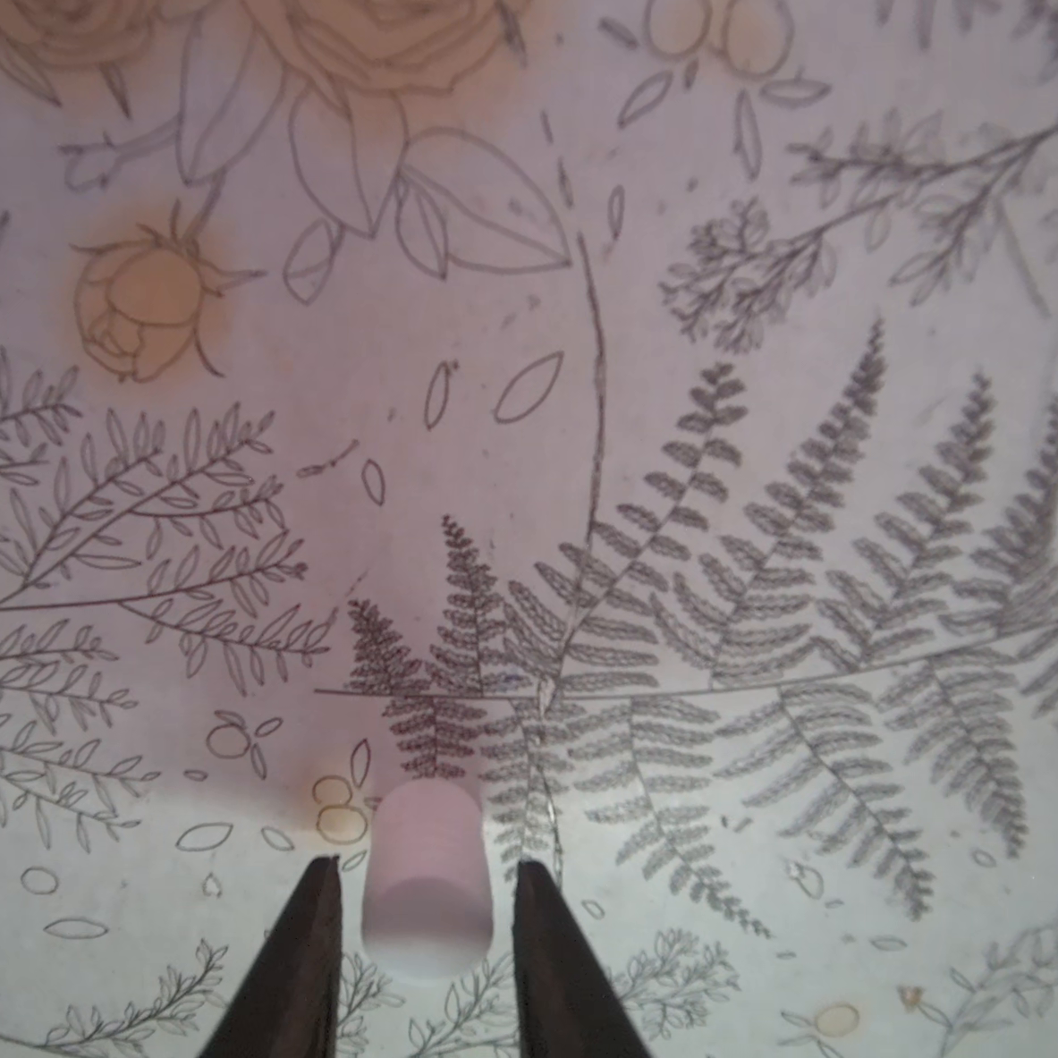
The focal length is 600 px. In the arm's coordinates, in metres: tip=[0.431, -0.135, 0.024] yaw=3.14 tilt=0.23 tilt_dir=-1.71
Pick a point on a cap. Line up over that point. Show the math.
Cap: pixel (424, 901)
Where the gripper would land: (444, 882)
Gap right in the picture ≈ -0.003 m
Gap up in the picture ≈ 0.005 m (measured parallel to the ground, though from here the point appears below the landing spot)
Picture right, in the arm's axes = (cos(yaw), sin(yaw)) = (cos(3.14), sin(3.14)) = (-1.000, 0.002)
Picture up, in the arm's axes = (-sin(yaw), cos(yaw)) = (-0.002, -1.000)
Move = gap right * picture right + gap up * picture up = -0.003 * (-1.000, 0.002) + 0.005 * (-0.002, -1.000) = (0.003, -0.005) m
New position = tip + move = (0.431, -0.135) + (0.003, -0.005) = (0.434, -0.140) m
Length of the move = sqrt(0.003^2 + (-0.005)^2) = 0.006 m
Lined up to begin with (within 0.02 m)? 0.006 < 0.02, so yes
